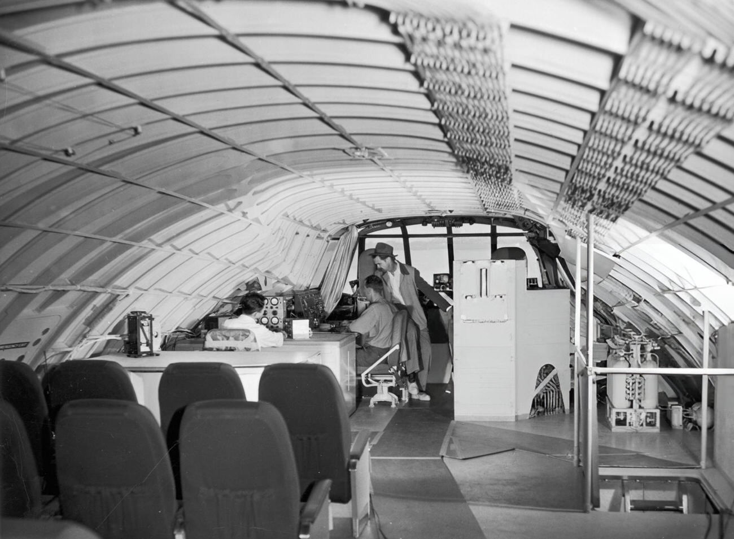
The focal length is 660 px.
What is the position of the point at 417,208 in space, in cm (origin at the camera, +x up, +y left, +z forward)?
(69, -57, 738)

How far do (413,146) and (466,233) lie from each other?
516 centimetres

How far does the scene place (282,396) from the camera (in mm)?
3281

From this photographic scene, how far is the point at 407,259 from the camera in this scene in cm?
917

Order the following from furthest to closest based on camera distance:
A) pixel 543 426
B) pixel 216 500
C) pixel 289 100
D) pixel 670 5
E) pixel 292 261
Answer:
pixel 292 261
pixel 543 426
pixel 289 100
pixel 216 500
pixel 670 5

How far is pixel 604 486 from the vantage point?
4734 mm

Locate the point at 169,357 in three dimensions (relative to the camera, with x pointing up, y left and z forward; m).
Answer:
(-0.63, 1.42, 4.70)

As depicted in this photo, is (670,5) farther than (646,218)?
No

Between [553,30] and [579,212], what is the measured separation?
260cm

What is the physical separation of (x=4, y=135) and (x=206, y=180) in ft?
5.36

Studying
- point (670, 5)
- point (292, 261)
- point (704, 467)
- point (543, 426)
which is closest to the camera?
point (670, 5)

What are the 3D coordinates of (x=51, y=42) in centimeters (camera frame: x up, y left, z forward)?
(76, 105, 219)

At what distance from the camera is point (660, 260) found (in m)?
4.30

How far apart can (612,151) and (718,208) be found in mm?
518

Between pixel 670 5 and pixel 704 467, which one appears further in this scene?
pixel 704 467

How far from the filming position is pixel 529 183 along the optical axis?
4.24m

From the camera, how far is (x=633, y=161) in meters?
2.76

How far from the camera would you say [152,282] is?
5.18m

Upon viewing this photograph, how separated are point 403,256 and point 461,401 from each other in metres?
3.14

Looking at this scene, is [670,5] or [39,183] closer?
[670,5]

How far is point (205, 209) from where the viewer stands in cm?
484

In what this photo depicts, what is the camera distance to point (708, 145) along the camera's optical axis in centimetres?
226

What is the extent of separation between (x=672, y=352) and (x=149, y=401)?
16.1 feet
